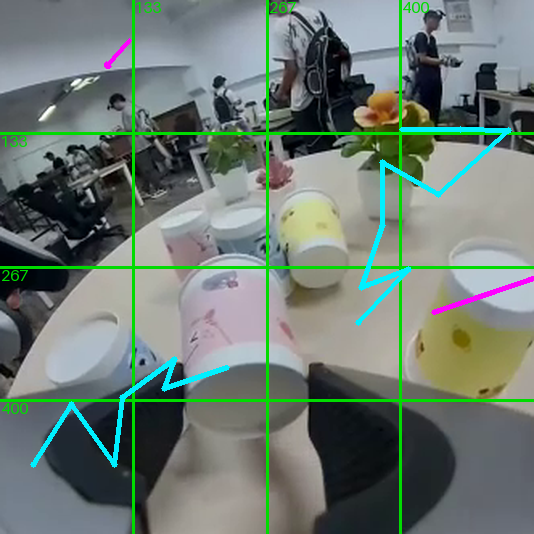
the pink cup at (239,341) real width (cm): 4.8
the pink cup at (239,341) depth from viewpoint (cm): 9.1
